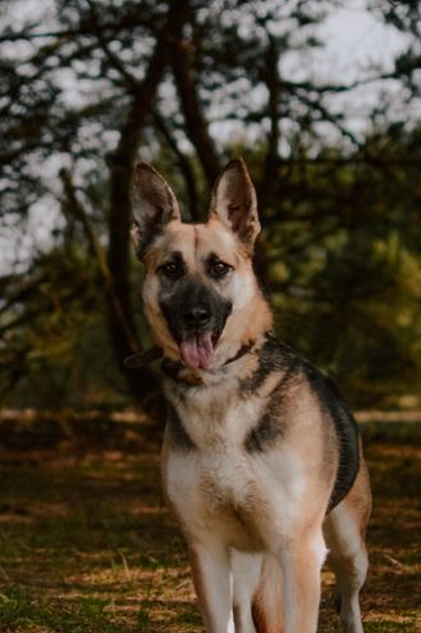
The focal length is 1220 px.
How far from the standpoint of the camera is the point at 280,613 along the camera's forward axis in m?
4.36

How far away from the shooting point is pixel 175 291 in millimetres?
4290

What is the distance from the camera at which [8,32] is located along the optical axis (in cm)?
1233

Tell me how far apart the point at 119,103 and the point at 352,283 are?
12.8 feet

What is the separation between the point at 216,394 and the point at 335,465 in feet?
1.90

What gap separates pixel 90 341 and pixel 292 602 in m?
16.6

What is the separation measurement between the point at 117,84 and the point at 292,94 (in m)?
1.87

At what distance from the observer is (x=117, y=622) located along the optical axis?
5.77 metres

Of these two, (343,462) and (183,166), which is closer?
(343,462)

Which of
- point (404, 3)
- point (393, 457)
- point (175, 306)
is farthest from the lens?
point (393, 457)

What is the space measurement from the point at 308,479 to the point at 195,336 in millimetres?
620

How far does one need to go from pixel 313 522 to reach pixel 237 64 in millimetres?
9401

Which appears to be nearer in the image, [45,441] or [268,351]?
[268,351]

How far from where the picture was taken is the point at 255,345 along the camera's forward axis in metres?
4.32

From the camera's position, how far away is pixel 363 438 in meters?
14.7

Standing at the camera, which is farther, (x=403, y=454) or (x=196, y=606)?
(x=403, y=454)

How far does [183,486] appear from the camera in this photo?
412 centimetres

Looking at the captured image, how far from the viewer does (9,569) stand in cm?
719

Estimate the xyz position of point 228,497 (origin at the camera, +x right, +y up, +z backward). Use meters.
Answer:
(0.06, -0.60, -4.05)

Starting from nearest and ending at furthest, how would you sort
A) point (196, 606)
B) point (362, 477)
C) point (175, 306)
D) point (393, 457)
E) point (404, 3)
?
point (175, 306)
point (362, 477)
point (196, 606)
point (404, 3)
point (393, 457)

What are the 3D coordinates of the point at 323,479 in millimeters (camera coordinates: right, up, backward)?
(397, -571, -4270)

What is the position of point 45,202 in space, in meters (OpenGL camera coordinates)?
(-1.74, 1.20, -13.06)

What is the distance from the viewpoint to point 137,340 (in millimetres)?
14290
